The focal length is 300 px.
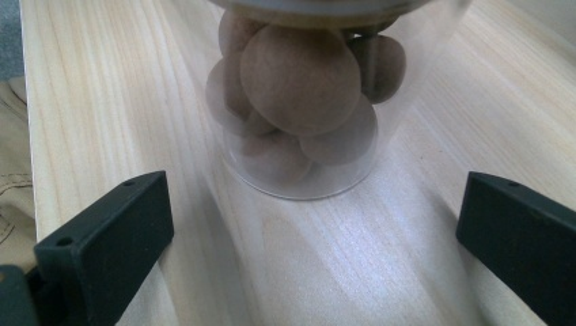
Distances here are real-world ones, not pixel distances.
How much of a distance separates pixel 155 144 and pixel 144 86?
43 millimetres

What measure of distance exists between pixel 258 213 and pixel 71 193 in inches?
3.58

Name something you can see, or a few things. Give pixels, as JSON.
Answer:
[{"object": "jar", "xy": [299, 102]}]

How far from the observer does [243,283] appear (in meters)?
0.122

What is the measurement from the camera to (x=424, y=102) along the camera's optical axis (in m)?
0.170

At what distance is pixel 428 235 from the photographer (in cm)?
13.2

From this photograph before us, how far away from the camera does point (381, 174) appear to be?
0.481 feet

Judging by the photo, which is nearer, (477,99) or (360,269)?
(360,269)

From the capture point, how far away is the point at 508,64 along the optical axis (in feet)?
0.605

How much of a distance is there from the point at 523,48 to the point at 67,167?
0.280 metres

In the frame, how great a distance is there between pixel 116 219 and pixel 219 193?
7.4 centimetres

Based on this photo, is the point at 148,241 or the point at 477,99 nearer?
the point at 148,241

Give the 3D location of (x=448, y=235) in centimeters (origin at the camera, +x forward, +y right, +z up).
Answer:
(13.3, 7.3, -3.3)

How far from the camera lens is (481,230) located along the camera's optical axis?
0.091 m

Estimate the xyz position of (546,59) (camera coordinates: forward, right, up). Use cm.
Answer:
(18.7, 16.5, 6.6)

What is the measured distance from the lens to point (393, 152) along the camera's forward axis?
15.3cm

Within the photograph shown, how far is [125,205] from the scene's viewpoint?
7.2 cm

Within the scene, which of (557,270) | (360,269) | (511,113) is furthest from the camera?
(511,113)
